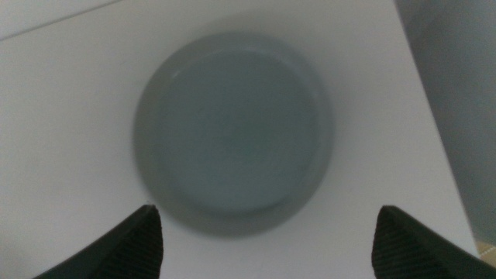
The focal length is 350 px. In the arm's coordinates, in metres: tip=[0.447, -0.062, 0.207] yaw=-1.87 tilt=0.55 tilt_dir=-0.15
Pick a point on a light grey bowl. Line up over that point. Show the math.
Light grey bowl: at (233, 125)
Spot straight below the gripper: (275, 219)
Error right in the image ≈ -0.037 m
Error up in the image ≈ 0.086 m
Image right, in the arm's axes = (cos(yaw), sin(yaw)) = (cos(-1.87), sin(-1.87)) = (-0.295, -0.956)
Image up, in the arm's axes = (-sin(yaw), cos(yaw)) = (0.956, -0.295)
Move = error right × image right + error up × image up = -0.037 × (-0.295, -0.956) + 0.086 × (0.956, -0.295) = (0.093, 0.010) m
New position = tip + move = (0.447, -0.062) + (0.093, 0.010) = (0.540, -0.052) m
Distance to move = √(0.093² + 0.010²) = 0.094 m
Lined up before the move (within 0.02 m)? 0.094 ≥ 0.02, so no
